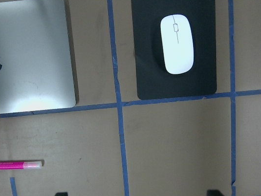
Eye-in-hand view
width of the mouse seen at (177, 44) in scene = 2 inches
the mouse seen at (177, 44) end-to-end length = 4 inches
